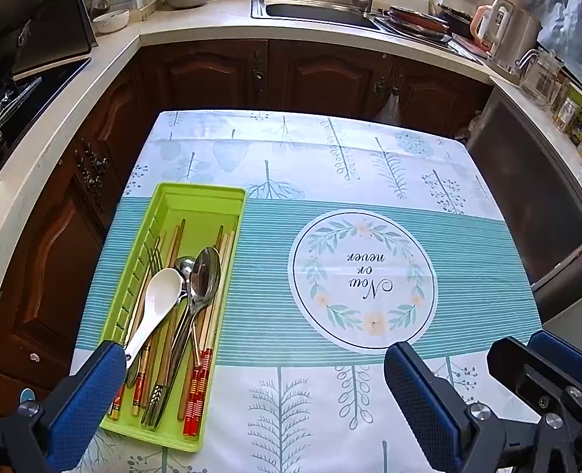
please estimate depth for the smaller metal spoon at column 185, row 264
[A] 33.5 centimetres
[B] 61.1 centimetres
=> [A]
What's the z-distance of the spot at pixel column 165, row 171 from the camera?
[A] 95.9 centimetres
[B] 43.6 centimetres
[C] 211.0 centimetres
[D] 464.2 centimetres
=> [B]
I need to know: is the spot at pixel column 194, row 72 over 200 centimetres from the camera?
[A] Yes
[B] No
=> [B]
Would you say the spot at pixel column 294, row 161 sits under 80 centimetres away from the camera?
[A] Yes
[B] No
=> [A]
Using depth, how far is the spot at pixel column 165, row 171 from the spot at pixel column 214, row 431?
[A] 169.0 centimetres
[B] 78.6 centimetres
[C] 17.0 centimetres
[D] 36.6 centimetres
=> [D]
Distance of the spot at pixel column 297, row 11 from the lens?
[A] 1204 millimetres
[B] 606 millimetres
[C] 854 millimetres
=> [C]
